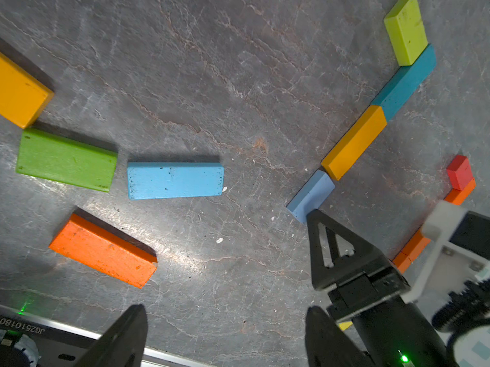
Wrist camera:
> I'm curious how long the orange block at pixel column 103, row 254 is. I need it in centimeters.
Around 8.8 cm.
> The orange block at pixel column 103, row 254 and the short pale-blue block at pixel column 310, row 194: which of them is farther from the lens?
The short pale-blue block.
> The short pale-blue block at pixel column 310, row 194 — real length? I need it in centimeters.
Around 6.2 cm.
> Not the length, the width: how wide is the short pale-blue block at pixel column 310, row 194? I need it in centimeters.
Around 3.2 cm.
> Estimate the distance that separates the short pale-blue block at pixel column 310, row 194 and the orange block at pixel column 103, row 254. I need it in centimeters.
Around 23.0 cm.
